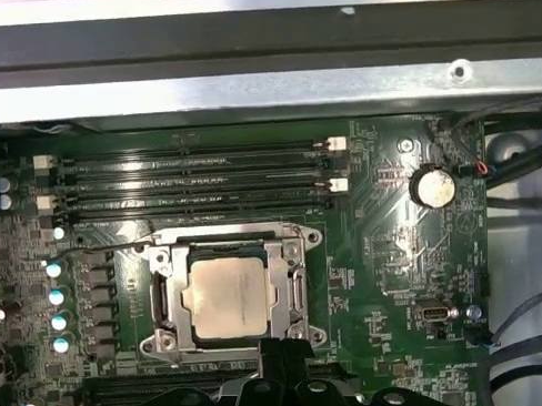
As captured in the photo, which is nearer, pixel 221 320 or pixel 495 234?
pixel 221 320

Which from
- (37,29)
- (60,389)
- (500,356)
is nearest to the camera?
(37,29)

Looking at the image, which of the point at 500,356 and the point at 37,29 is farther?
the point at 500,356

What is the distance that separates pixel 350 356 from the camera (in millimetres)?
253

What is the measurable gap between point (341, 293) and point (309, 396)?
14.2cm

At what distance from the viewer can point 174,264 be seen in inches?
9.25

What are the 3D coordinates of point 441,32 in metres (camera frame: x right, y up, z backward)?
(0.034, 0.034, -0.086)

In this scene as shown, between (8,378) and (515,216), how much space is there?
1.003 feet

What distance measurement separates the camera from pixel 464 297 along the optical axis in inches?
9.96

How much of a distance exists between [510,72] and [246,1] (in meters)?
0.201

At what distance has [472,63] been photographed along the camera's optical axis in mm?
88

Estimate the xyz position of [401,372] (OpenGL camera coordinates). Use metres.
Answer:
(0.074, -0.096, -0.254)

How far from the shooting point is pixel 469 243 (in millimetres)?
250

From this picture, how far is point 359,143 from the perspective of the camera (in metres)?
0.241

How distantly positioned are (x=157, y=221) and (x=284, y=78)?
0.554 ft

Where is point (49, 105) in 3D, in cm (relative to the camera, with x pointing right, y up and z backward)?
(-4.4, 1.9, -8.5)

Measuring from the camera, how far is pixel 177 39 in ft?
0.276

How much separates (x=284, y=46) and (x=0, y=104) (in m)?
0.058

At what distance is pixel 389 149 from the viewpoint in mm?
242

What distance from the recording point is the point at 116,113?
0.086 metres

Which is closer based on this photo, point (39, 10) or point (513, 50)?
point (513, 50)

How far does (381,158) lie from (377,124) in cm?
1.8

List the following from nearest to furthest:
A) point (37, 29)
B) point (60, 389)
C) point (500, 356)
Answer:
point (37, 29) → point (500, 356) → point (60, 389)
